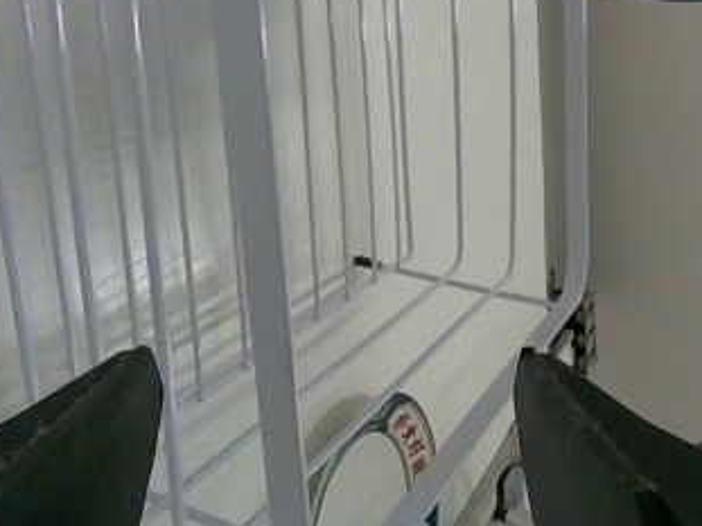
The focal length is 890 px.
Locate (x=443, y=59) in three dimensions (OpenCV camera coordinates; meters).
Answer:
(0.061, -0.134, 0.582)

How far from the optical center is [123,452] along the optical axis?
0.131 meters

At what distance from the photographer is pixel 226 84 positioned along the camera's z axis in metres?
0.179

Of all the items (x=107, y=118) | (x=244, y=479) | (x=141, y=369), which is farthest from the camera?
(x=244, y=479)

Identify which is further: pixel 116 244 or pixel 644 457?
pixel 116 244

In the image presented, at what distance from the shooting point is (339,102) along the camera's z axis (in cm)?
44.2

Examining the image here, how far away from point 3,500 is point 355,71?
0.397 metres

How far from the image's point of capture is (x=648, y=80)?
0.960 m

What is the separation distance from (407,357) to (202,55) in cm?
26.1

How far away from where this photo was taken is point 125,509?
0.131 metres

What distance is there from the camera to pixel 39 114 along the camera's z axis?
267 mm

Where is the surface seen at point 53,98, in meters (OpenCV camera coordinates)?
(-0.092, -0.051, 0.276)

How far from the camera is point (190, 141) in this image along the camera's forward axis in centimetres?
34.2

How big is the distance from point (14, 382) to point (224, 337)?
11.1 centimetres

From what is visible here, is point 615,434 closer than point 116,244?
Yes

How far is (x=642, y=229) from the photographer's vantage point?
0.993m

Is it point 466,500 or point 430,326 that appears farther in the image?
point 466,500

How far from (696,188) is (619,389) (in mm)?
258

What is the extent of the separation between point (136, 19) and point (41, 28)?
40 mm

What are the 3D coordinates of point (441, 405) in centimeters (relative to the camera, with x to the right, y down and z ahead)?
(6.2, 9.7, 60.5)

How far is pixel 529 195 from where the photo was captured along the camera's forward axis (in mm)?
789

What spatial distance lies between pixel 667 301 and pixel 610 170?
16.2 centimetres

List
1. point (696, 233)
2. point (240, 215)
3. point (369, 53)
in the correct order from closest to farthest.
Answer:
1. point (240, 215)
2. point (369, 53)
3. point (696, 233)
